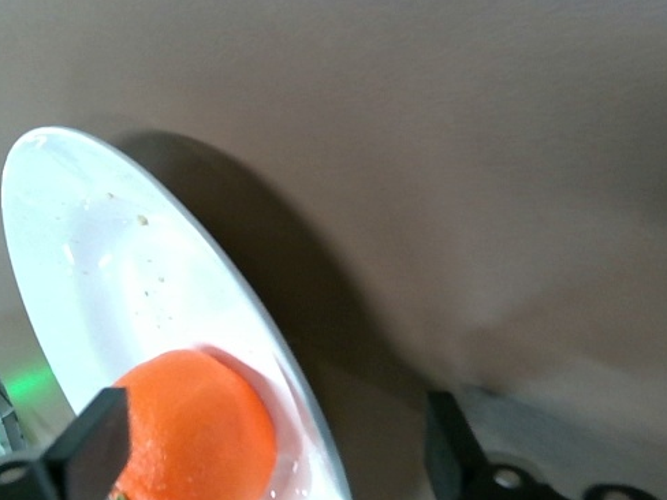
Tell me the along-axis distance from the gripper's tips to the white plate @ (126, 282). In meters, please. 0.082m.
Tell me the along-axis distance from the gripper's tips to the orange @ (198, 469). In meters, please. 0.012m.
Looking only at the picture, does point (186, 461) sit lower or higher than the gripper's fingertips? Lower.
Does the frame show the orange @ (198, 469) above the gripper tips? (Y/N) N.
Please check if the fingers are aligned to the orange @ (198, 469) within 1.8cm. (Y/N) N.
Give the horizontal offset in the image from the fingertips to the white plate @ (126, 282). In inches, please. 3.0in to the left.
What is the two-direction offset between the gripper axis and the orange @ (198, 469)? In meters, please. 0.029m to the left and 0.029m down.
